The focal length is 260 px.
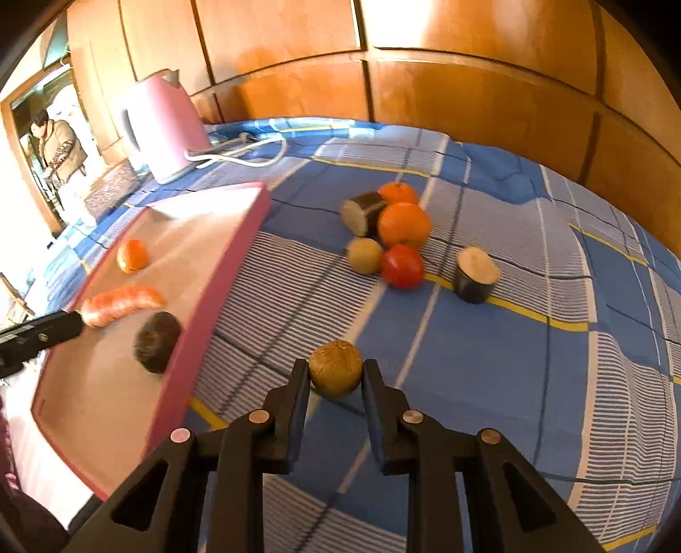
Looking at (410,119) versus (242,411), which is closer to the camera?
(242,411)

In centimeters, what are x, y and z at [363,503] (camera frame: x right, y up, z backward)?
(1.4, -9.9, -9.6)

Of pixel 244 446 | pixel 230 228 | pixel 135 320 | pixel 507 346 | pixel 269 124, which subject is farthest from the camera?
pixel 269 124

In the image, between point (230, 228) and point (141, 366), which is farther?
point (230, 228)

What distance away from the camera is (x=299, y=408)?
0.09 metres

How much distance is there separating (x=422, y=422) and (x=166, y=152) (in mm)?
567

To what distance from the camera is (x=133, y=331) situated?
0.17m

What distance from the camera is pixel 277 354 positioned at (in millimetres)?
156

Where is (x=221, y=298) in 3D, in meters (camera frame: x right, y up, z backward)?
(-0.083, -0.001, -0.179)

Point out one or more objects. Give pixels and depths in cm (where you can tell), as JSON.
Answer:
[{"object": "person", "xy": [57, 146]}, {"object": "pink-rimmed tray", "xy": [229, 264], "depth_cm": 18.8}, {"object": "small brown round fruit", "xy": [336, 368], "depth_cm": 11.1}, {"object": "red fruit", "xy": [402, 266], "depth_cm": 16.9}, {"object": "yellow-green fruit", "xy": [364, 255], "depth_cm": 18.4}]

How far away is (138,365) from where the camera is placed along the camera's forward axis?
0.15 metres

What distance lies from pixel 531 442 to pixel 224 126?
72.6 centimetres

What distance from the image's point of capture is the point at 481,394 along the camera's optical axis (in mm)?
124

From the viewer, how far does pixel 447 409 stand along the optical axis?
0.12 meters

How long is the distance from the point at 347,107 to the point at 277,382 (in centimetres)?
46.5

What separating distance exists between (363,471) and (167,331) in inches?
5.68

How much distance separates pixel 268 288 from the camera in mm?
193

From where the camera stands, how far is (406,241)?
0.603 ft
